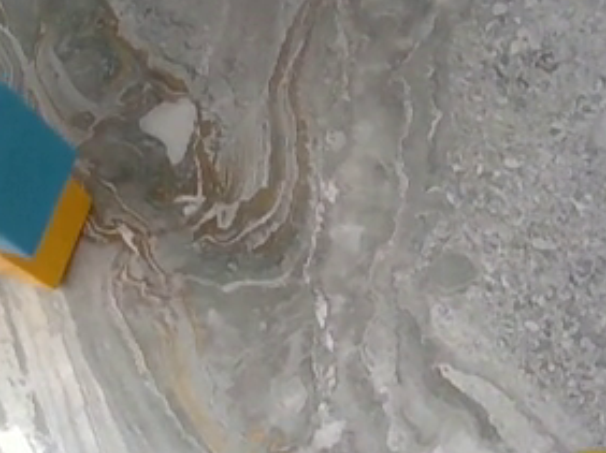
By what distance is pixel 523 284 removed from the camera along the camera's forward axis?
0.706ft

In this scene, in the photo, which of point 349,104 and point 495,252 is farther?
point 349,104

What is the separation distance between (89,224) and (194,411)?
2.71 inches

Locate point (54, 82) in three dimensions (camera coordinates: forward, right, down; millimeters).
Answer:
(279, -85, -50)

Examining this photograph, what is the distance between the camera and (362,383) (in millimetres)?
220

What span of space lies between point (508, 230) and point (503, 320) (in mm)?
23

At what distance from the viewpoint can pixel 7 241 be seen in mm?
193

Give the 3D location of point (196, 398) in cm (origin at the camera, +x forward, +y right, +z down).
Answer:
(23.2, -3.0, 4.7)

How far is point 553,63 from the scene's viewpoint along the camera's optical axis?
0.228m

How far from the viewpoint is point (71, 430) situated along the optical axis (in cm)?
24.1

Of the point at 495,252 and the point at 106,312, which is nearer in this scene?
the point at 495,252

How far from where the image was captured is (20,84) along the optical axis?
0.284 m

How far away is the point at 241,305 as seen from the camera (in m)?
0.236

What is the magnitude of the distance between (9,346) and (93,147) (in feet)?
0.225

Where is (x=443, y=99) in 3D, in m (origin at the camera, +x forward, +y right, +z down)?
(0.235, 0.038, -0.035)

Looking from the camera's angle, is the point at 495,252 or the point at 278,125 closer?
the point at 495,252

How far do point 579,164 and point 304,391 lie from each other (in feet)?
0.299

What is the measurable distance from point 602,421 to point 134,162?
0.149m

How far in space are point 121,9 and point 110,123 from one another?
0.139 ft

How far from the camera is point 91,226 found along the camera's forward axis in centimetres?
25.9

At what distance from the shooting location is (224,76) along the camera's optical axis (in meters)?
0.259
